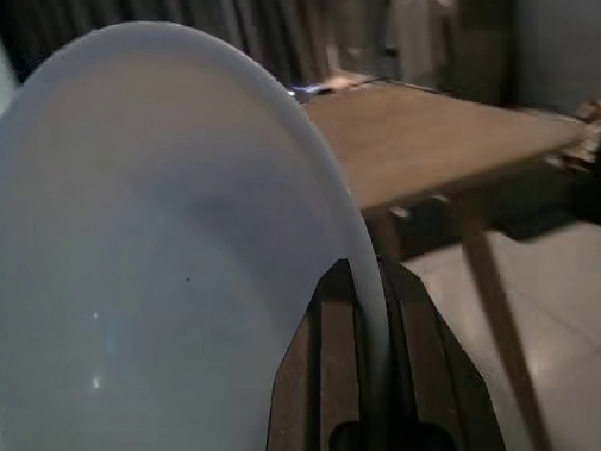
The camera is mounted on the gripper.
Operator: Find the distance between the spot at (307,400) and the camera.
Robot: The camera is 2.7 inches from the spot at (307,400).
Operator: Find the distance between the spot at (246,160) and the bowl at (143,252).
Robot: About 2.0 inches apart.
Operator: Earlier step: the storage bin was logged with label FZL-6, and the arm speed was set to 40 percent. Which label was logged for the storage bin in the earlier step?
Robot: The storage bin was logged with label FZL-6.
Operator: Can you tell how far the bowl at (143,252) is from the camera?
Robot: The depth is 5.9 inches.
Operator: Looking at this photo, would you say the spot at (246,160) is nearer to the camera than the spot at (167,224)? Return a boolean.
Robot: true
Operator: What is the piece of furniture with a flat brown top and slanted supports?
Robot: It is a table.
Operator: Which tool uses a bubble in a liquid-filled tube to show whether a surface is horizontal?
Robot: A spirit level
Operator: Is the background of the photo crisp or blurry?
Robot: The background is blurry.
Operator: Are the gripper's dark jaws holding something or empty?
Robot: The jaws are holding the rim of a pale, curved object.
